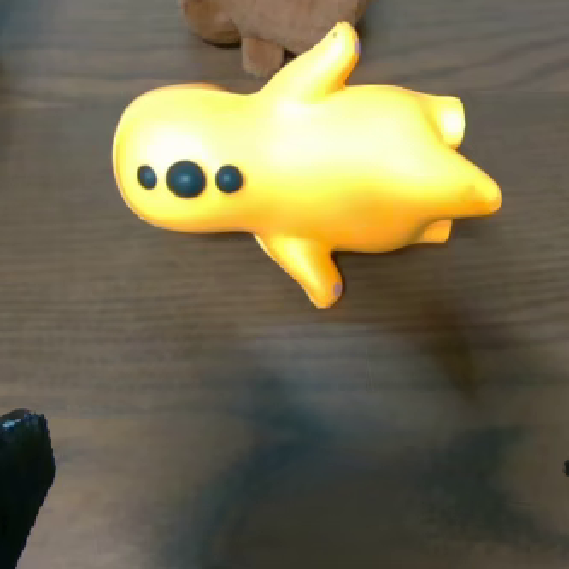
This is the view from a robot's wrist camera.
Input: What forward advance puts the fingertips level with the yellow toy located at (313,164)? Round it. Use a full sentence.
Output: In the pointing direction, the distance still to close between the jaws and the yellow toy located at (313,164) is 11 cm.
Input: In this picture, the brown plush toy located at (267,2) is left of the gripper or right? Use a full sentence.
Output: Relative to the gripper, the brown plush toy located at (267,2) is on the left.
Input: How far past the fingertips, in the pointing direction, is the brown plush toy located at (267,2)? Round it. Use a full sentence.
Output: Looking down the gripper's axis, the fingertips are behind the brown plush toy located at (267,2) by 23 cm.
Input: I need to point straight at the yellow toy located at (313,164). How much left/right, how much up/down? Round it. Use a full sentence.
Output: Pointing the fingers straight at the yellow toy located at (313,164) calls for a shift of 0 cm to the right and 2 cm up.
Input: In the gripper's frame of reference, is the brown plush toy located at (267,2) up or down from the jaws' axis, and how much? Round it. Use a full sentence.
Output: In the gripper's frame, the brown plush toy located at (267,2) sits relative to its pointing line, up or down, at 7 cm up.
